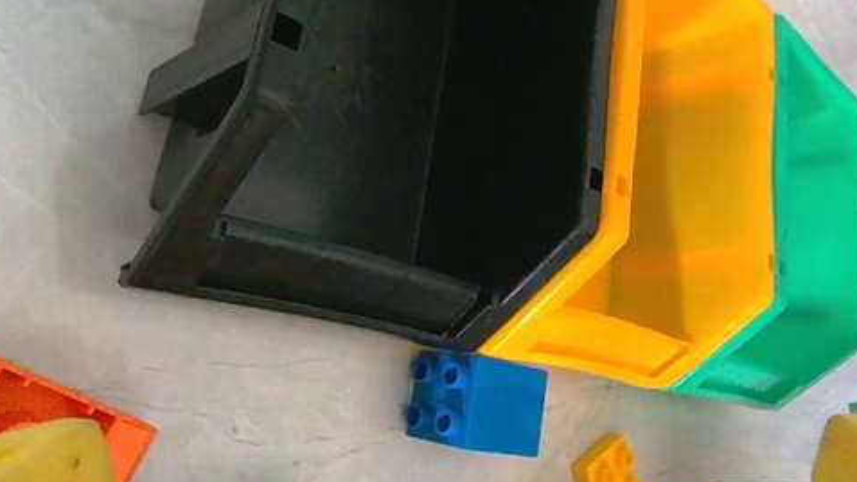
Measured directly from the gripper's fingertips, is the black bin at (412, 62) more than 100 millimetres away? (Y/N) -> Y.
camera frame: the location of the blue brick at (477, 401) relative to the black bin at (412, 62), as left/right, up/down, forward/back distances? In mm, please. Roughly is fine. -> right: 24 / down: 123 / back: 35
